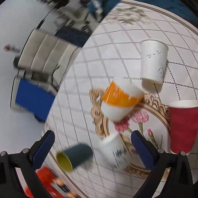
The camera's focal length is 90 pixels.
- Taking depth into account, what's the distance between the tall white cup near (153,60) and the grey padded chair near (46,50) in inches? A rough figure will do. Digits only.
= 35
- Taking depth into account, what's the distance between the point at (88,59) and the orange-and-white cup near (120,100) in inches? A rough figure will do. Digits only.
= 8
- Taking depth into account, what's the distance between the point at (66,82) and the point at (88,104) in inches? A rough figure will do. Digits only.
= 5
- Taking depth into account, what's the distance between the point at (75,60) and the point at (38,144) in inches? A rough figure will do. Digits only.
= 12
